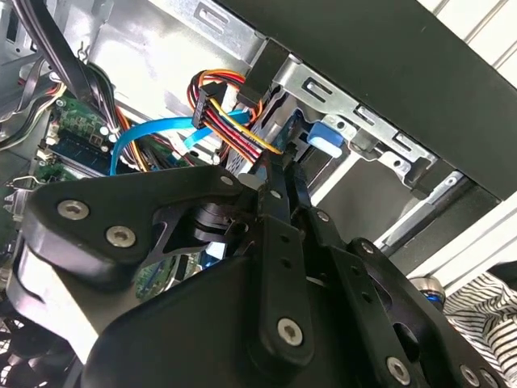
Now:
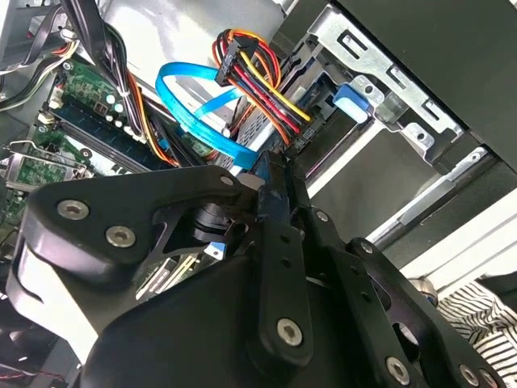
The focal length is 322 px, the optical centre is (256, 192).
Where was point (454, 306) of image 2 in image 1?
[464, 296]
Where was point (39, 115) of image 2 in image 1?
[38, 151]
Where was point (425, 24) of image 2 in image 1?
[384, 68]
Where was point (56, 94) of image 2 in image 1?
[52, 130]
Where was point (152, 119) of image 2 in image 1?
[144, 150]
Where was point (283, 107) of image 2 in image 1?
[258, 146]
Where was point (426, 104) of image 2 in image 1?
[397, 137]
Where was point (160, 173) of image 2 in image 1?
on the gripper
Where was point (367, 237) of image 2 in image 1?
hidden
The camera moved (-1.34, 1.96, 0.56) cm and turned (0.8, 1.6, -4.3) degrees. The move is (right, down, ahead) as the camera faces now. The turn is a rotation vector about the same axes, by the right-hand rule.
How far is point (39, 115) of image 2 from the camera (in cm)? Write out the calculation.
In image 1: (38, 151)
Lens distortion: small
Without the rotation = (38, 151) rotated by (-0.8, -1.6, 4.3) degrees = (29, 138)
Parallax in y = 138 - 115 = 23 px
Pixels from centre = 138 - 192 = -54 px
Depth = (focal length × move down - pixels from centre × move ahead) / parallax = (322 × 1.96 - (-54) × 0.56) / 23 = (631.12 - (-30.24)) / 23 = 661.36 / 23 = 28.8 cm
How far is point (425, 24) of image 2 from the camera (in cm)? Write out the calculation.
In image 1: (384, 68)
Lens distortion: small
Without the rotation = (384, 68) rotated by (-0.8, -1.6, 4.3) degrees = (382, 84)
Parallax in y = 84 - 24 = 60 px
Pixels from centre = 84 - 192 = -108 px
Depth = (focal length × move down - pixels from centre × move ahead) / parallax = (322 × 1.96 - (-108) × 0.56) / 60 = (631.12 - (-60.48)) / 60 = 691.6 / 60 = 11.5 cm
